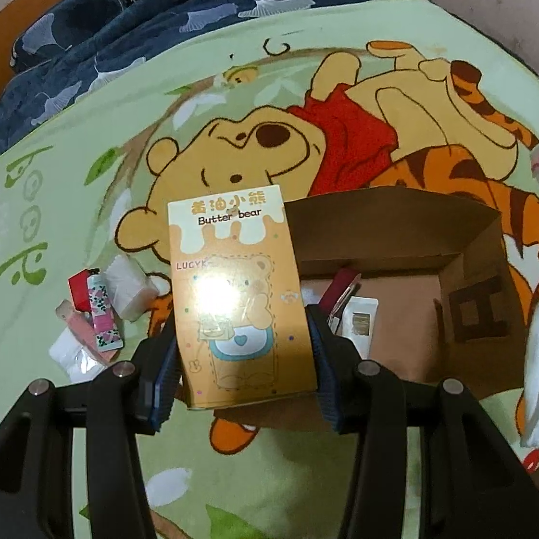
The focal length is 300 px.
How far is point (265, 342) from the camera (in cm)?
9.3
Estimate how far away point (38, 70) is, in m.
0.963
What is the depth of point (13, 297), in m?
0.440
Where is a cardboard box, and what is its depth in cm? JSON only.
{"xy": [240, 316], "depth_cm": 9.6}
